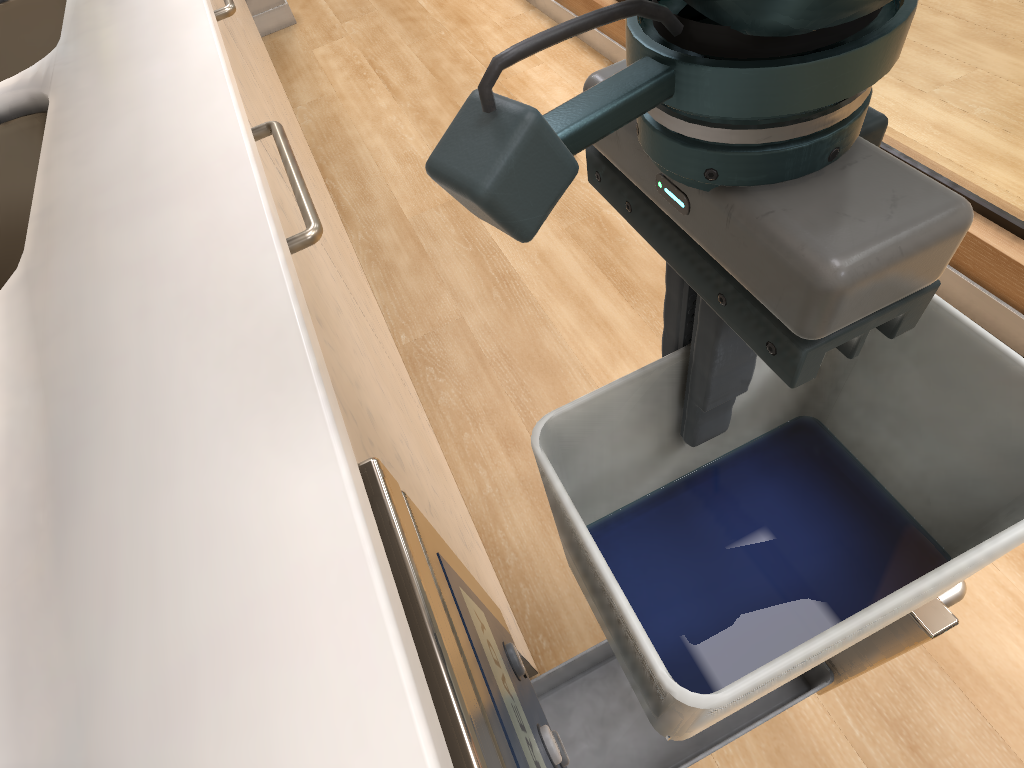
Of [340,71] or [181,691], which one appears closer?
[181,691]

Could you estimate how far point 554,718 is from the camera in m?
0.741

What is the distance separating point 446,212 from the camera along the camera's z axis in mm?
1770

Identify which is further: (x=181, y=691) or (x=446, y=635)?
(x=446, y=635)

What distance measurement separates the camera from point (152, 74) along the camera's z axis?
44.3 centimetres

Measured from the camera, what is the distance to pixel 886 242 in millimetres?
139

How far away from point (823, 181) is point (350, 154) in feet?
7.145

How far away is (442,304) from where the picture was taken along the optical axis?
154.1 cm

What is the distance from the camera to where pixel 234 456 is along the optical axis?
0.699ft

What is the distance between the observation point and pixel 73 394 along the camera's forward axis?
249 millimetres

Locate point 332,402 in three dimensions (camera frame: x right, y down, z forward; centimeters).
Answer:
(-7.2, 0.7, 22.8)

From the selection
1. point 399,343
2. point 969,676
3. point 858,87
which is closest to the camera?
point 858,87

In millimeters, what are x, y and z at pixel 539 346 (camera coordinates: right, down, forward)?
(68, -92, 1396)

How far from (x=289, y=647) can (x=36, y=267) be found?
0.930 feet

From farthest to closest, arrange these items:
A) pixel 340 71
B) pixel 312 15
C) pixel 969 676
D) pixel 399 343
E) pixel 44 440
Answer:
1. pixel 312 15
2. pixel 340 71
3. pixel 399 343
4. pixel 969 676
5. pixel 44 440

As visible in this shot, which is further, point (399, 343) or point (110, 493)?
point (399, 343)

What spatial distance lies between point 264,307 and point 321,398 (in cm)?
6.7

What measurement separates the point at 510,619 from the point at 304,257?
564 millimetres

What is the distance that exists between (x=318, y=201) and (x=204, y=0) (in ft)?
1.703

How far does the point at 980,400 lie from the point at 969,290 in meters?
1.223

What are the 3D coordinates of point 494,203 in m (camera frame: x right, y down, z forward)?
(-0.004, -0.040, 0.126)

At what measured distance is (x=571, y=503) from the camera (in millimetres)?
224

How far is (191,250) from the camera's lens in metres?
0.296
